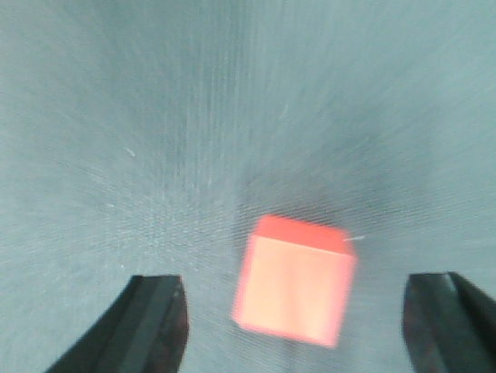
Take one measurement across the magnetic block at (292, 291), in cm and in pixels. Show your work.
Real span ≈ 4.7 cm
Edge pixels: (282, 337), (308, 222)
Apparent span = sqrt((308 - 282)^2 + (337 - 222)^2) = 118 px
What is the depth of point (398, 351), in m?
0.20
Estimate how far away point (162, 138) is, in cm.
18.9
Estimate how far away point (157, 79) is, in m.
0.19
